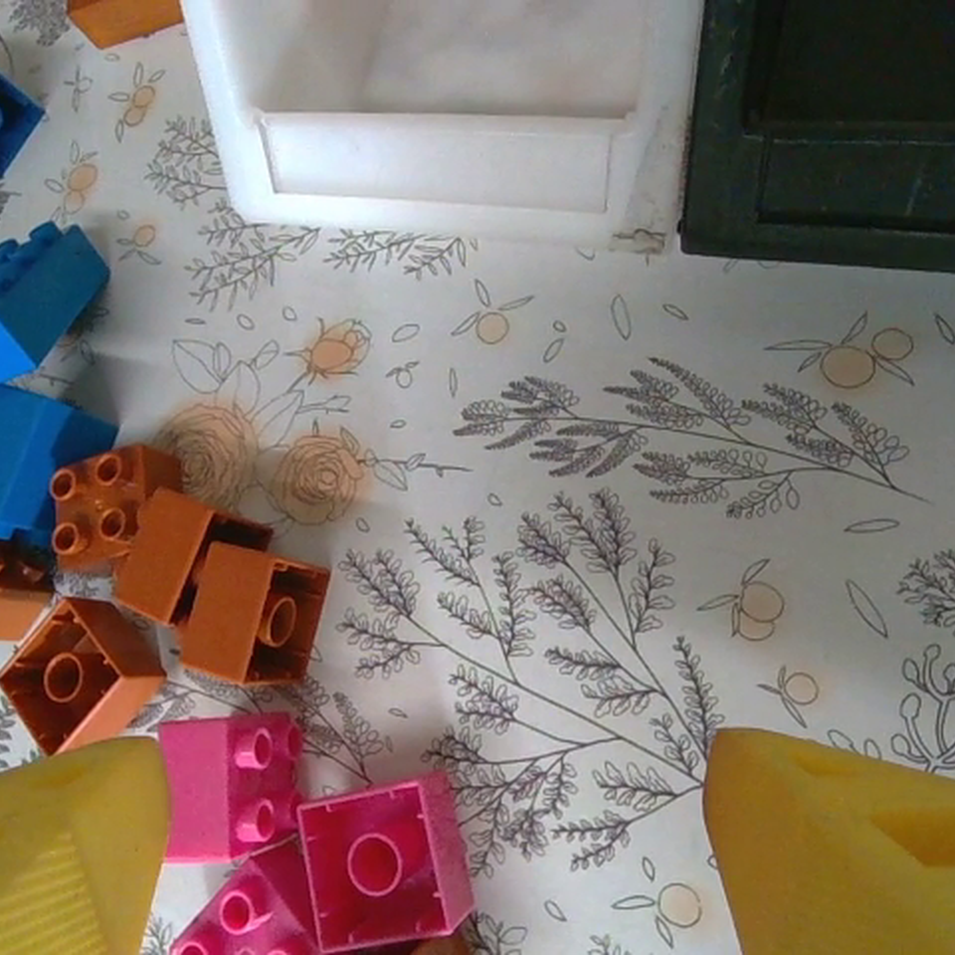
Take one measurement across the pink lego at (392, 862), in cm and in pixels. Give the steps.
True size ≈ 3.6 cm
Opposite edges: (308, 879), (465, 849)
Size in the image = √((465 - 308)² + (879 - 849)²) = 160 px
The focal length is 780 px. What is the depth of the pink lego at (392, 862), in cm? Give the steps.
Depth = focal length × true size / size in the image = 780 × 3.6 / 160 = 17.6 cm
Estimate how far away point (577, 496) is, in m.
0.199
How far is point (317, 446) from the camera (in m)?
0.226
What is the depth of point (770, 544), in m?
0.181
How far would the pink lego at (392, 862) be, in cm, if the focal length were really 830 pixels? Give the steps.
Depth = focal length × true size / size in the image = 830 × 3.6 / 160 = 18.7 cm
